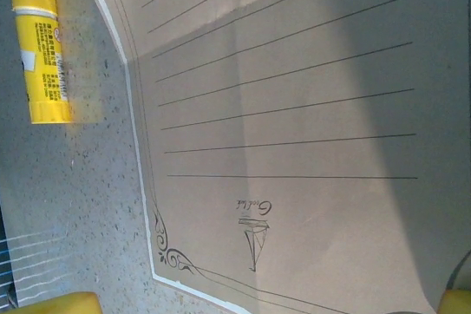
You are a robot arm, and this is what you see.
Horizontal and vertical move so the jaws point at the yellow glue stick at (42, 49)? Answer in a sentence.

The offset is 15.4 centimetres to the left and 5.2 centimetres up.

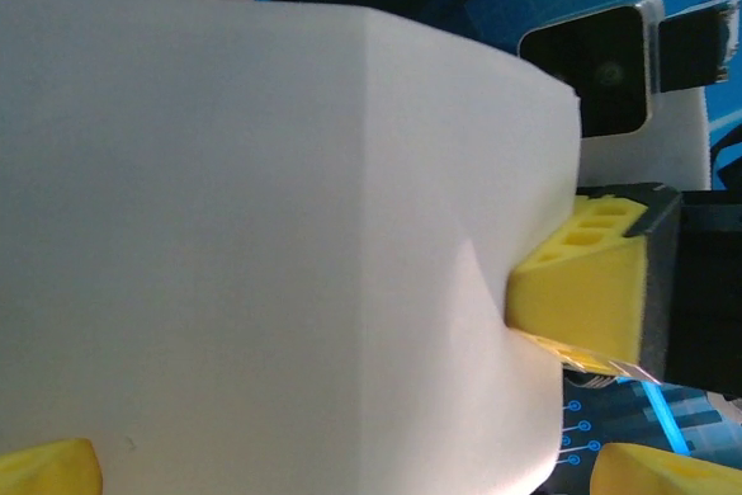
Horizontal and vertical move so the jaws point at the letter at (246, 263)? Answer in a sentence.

The offset is 1.8 centimetres to the left and 3.5 centimetres up.

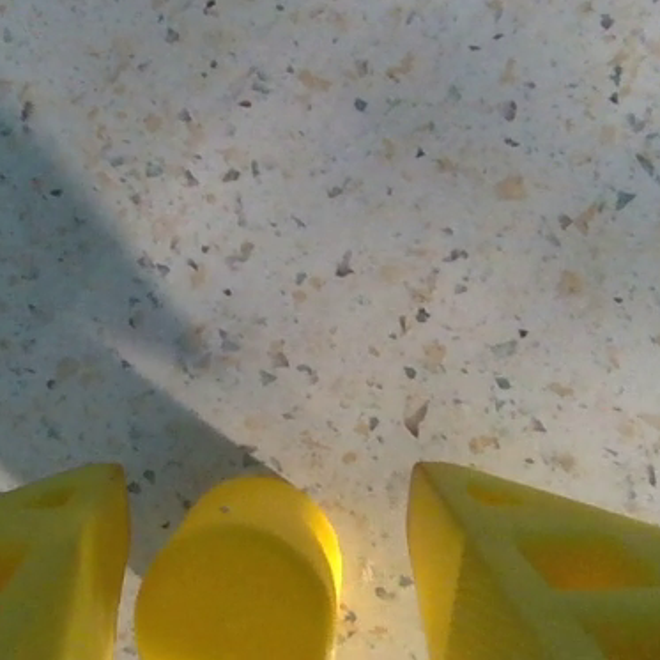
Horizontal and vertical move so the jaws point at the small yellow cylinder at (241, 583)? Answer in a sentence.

The offset is 0.3 centimetres to the left and 0.0 centimetres down.

